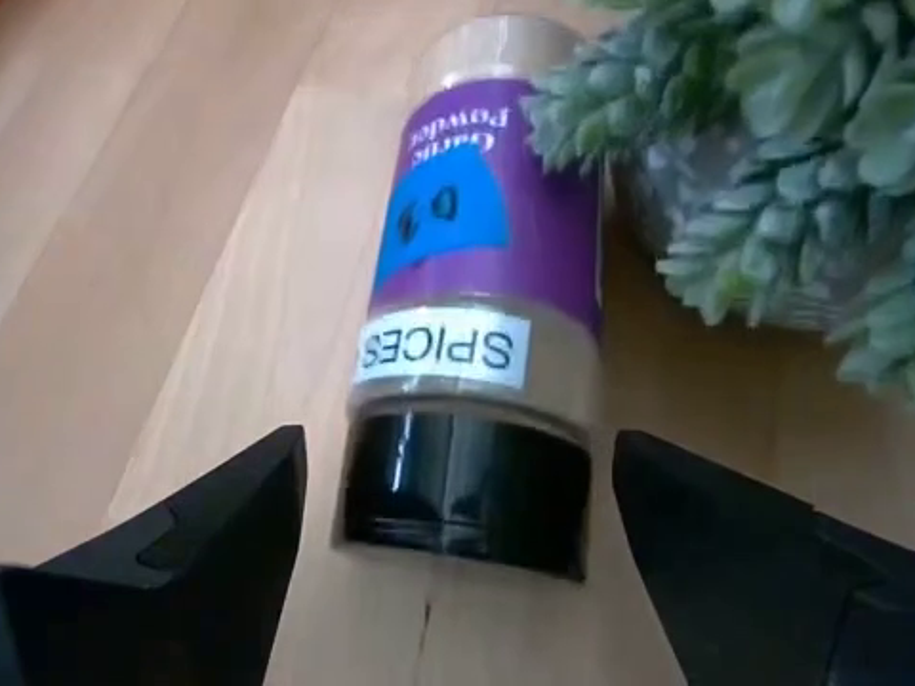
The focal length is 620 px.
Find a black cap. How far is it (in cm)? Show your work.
Pixel: (466, 483)
Opposite edges: (347, 466), (584, 508)
Size in the image = √((584 - 347)² + (508 - 466)²) = 241 px
Physical size ≈ 3.9 cm
Distance from the camera = focal length × physical size / size in the image = 620 × 3.9 / 241 = 10.0 cm
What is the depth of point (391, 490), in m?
0.096
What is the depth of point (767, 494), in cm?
7.8
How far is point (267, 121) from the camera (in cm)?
18.1
